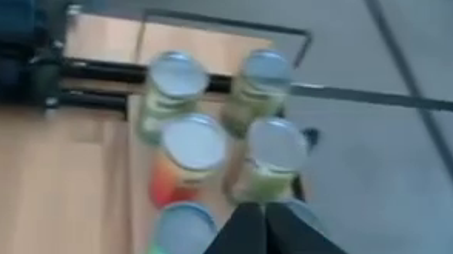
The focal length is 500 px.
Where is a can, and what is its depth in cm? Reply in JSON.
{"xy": [191, 153], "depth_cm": 49.3}
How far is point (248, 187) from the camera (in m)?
0.550
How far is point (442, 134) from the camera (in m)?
2.233
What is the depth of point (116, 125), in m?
0.673
